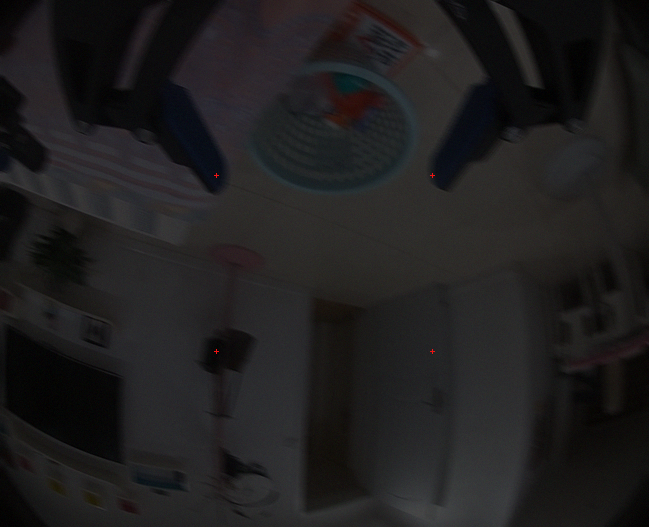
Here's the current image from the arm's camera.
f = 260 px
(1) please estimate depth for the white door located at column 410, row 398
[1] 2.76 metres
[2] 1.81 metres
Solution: [2]
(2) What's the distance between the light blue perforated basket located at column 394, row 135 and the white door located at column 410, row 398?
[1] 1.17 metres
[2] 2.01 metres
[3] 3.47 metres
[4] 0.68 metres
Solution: [2]
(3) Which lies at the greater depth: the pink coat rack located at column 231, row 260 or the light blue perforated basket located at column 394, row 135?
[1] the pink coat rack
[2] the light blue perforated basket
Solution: [1]
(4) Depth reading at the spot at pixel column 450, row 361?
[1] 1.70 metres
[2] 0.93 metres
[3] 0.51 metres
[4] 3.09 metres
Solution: [1]
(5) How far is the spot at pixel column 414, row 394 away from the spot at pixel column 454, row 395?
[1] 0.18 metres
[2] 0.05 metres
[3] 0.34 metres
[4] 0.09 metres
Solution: [3]
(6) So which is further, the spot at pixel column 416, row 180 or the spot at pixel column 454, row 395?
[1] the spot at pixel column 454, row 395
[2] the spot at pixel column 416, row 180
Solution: [1]
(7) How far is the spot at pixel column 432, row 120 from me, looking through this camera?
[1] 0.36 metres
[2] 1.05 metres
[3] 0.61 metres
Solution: [3]
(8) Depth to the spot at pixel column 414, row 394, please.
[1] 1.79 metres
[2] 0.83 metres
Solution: [1]
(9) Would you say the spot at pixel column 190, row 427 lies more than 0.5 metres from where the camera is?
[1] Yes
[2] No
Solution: [1]
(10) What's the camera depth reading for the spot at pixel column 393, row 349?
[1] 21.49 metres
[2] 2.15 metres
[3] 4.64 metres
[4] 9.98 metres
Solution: [2]
